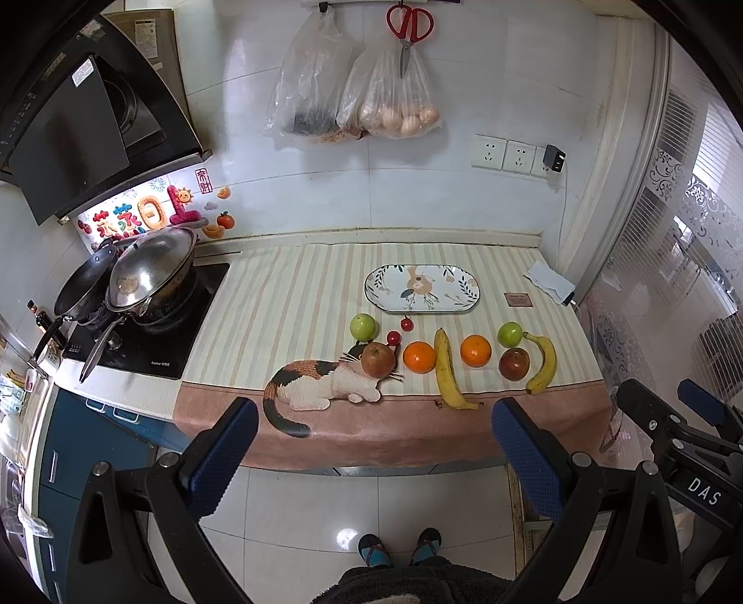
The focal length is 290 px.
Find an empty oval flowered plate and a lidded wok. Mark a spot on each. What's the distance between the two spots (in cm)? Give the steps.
Empty oval flowered plate: at (421, 290), depth ≈ 69.6 cm
Lidded wok: at (148, 274), depth ≈ 53.5 cm
Offset in the image plane ≈ 67.3 cm
Depth offset = 69.6 − 53.5 = 16.1 cm
Straight-line distance = √(offset in the image plane² + depth offset²) = √(67.3² + 16.1²) = 69.2 cm
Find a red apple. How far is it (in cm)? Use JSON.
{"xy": [377, 359], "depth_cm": 51.6}
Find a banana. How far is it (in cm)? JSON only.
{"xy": [446, 370], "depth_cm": 52.2}
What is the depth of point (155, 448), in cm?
108.0
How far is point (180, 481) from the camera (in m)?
0.060
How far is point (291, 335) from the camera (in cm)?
62.3
